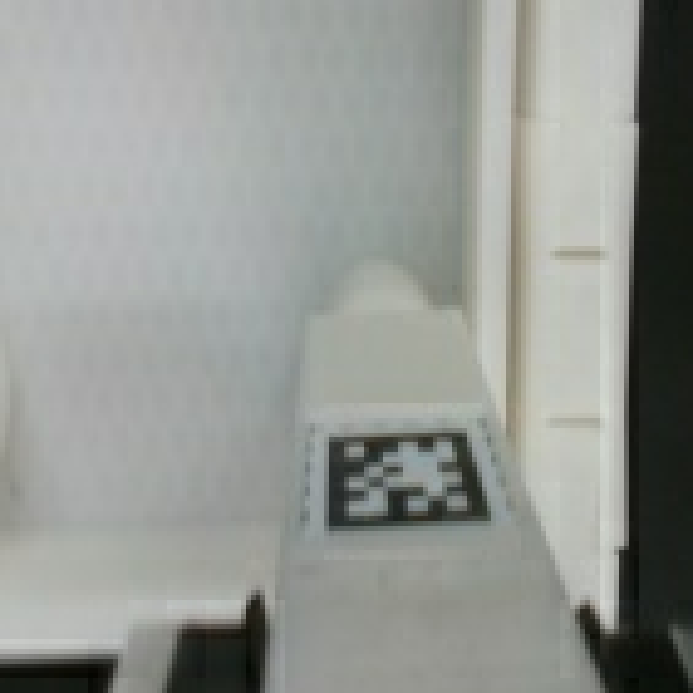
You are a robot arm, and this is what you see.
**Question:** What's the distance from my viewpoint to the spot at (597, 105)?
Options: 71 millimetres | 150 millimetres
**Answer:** 150 millimetres

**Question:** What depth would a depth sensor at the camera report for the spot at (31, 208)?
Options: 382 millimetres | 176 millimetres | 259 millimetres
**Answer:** 176 millimetres

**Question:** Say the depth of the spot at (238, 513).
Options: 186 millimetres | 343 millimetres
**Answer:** 186 millimetres

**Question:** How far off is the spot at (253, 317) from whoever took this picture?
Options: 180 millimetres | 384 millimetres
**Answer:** 180 millimetres

